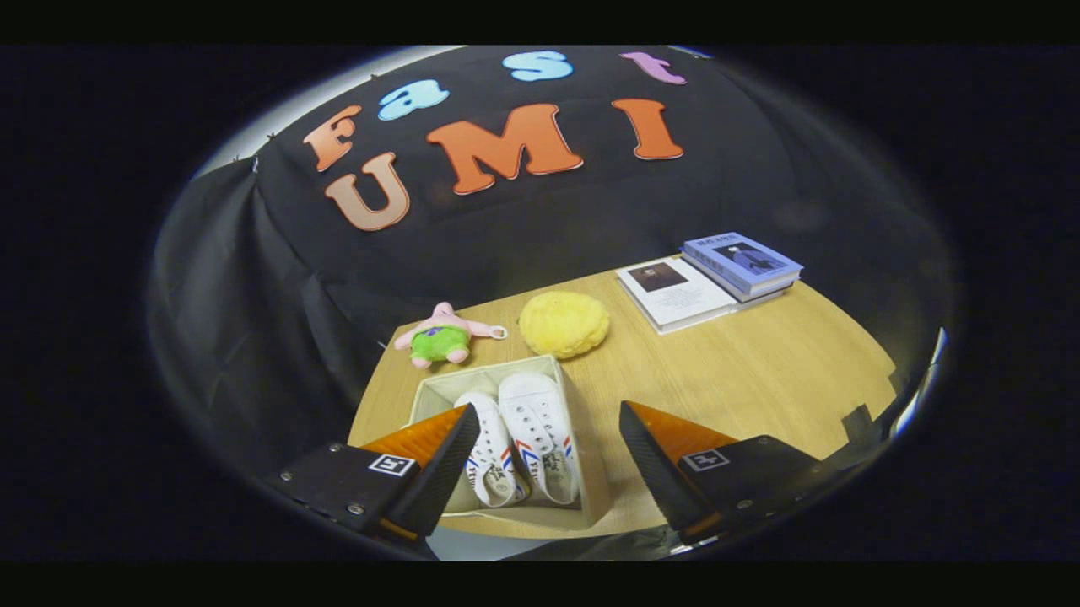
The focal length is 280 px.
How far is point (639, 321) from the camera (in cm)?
54.2
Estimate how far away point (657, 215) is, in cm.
75.3
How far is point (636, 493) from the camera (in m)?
0.259
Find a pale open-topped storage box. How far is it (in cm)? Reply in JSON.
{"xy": [474, 380], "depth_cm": 32.7}
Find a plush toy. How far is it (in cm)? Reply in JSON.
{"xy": [436, 340], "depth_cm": 54.1}
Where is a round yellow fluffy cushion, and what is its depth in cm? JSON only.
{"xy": [564, 321], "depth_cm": 46.3}
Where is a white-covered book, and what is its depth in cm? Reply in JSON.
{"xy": [680, 300], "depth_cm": 52.5}
